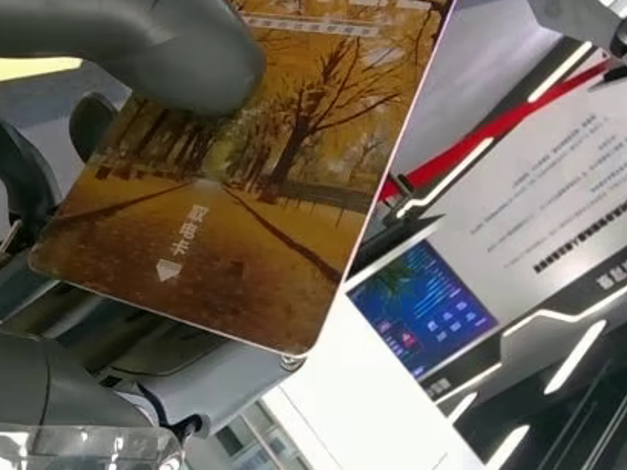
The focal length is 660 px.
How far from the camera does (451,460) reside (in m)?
3.470

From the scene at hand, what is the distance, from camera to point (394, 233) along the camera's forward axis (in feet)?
4.655

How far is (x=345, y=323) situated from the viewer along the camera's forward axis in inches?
141.72

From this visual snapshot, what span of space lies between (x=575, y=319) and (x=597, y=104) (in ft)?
6.387

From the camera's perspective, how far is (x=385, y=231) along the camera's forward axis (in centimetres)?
141.6

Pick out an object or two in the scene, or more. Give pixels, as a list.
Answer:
- card (264,166)

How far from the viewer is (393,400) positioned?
3.492 m

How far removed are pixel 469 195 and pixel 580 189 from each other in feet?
3.429

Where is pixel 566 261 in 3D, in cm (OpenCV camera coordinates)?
(237.0, 23.7, 649.7)

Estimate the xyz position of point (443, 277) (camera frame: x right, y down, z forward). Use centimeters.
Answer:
(132.9, 43.6, 703.5)

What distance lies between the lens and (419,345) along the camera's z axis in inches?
261.55

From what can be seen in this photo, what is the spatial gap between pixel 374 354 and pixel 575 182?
141.97 inches

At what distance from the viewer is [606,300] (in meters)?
6.182

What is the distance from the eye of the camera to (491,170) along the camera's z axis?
671.0cm

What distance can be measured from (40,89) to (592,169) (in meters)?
5.514
